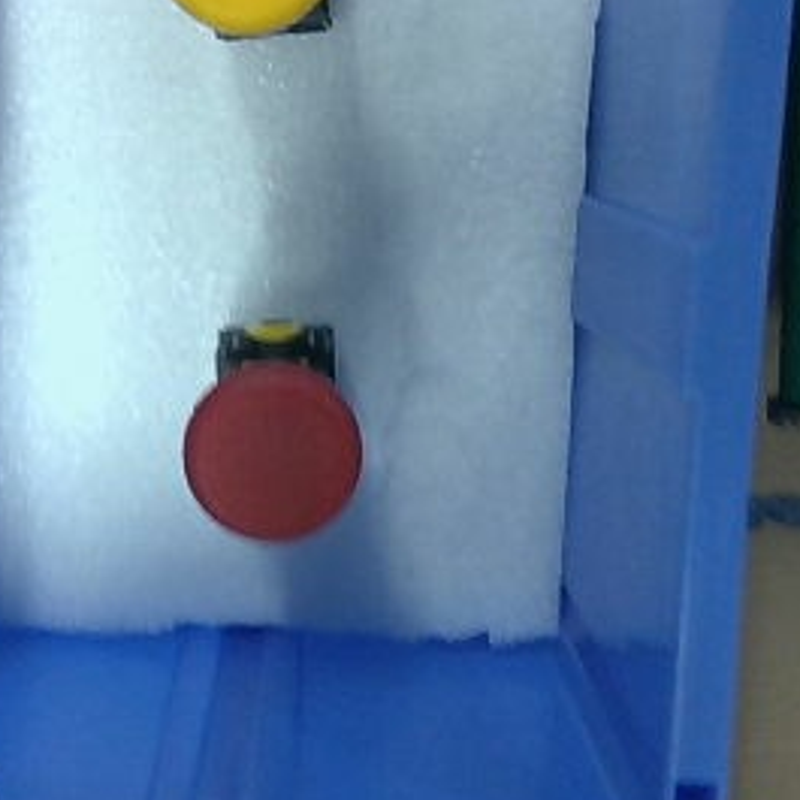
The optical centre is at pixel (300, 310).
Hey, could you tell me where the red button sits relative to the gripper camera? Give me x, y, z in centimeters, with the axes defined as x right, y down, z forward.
-0.7, 2.7, 29.6
